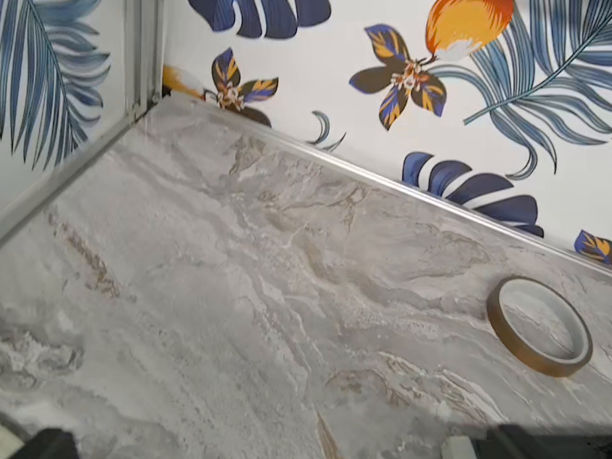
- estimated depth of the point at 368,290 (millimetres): 421
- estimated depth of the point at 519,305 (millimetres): 457
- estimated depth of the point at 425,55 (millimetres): 490
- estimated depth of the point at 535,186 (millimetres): 548
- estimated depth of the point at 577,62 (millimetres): 456
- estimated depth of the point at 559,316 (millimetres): 460
